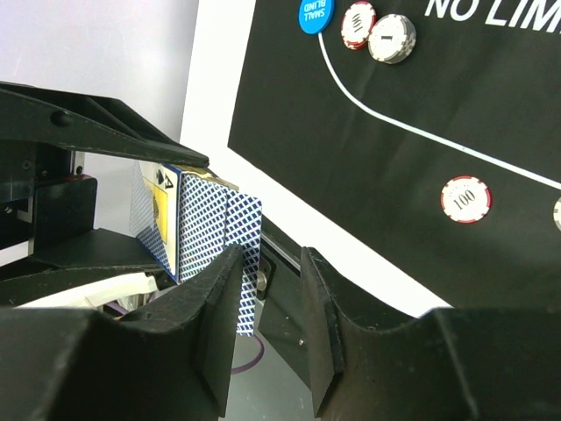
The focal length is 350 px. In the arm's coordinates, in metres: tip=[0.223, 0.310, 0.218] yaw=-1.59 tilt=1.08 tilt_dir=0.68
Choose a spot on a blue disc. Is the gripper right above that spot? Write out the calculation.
Blue disc: pixel (316, 12)
Going straight down, the gripper lands at: (271, 252)
Offset right in the picture ≈ -0.175 m, after correcting for the viewing angle (in raw pixels, the point is right of the landing spot)
Offset up in the picture ≈ 0.211 m
Picture right, in the arm's axes = (cos(yaw), sin(yaw)) = (cos(-1.59), sin(-1.59)) = (-0.019, -1.000)
Picture up, in the arm's axes = (-sin(yaw), cos(yaw)) = (1.000, -0.019)
Move = offset right · picture right + offset up · picture up = -0.175 · (-0.019, -1.000) + 0.211 · (1.000, -0.019) = (0.214, 0.171) m
Target = tip + move = (0.223, 0.310) + (0.214, 0.171) = (0.437, 0.481) m
Distance to move = √(0.214² + 0.171²) = 0.274 m
Lined up (within 0.02 m)? 0.274 ≥ 0.02, so no
